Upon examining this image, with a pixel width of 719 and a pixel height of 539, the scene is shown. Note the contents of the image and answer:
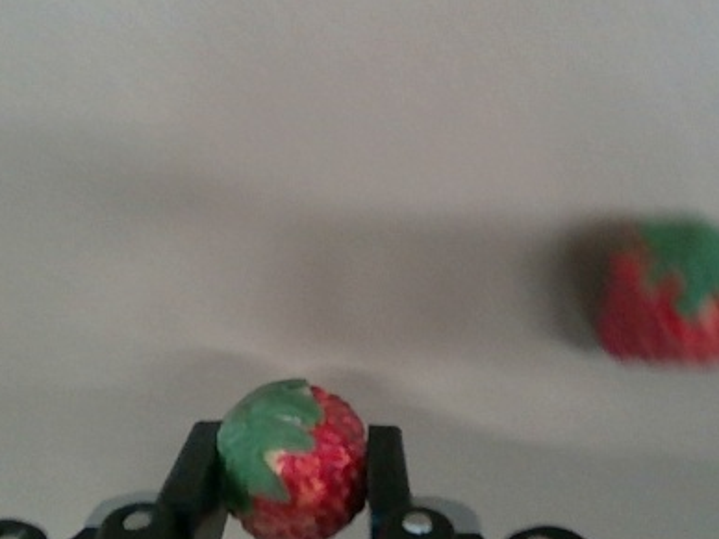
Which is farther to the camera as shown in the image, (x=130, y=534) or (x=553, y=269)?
(x=553, y=269)

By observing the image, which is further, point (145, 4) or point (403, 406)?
point (403, 406)

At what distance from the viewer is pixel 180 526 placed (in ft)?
0.415

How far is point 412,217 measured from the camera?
16.7 cm

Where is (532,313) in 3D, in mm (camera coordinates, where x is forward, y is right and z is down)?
(173, 41, 10)

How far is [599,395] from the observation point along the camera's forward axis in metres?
0.179

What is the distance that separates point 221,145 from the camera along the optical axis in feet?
0.537

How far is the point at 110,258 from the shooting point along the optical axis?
172 mm

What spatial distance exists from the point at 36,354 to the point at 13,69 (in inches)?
2.76

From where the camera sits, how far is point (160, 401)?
182 mm

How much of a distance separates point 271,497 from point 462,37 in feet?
0.339

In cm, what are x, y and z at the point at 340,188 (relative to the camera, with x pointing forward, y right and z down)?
(16.6, -0.5, -1.9)

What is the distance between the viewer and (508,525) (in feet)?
0.621

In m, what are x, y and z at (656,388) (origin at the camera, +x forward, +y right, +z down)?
(0.178, 0.072, 0.029)

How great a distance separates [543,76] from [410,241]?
4.8 centimetres

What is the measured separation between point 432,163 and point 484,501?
87 mm

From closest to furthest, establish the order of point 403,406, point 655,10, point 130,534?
point 130,534 < point 655,10 < point 403,406

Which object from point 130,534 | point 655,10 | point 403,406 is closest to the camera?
point 130,534

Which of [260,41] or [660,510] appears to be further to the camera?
[660,510]

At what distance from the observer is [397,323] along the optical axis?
17.5 centimetres

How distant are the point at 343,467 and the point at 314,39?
0.091 m

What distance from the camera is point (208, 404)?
18.2cm
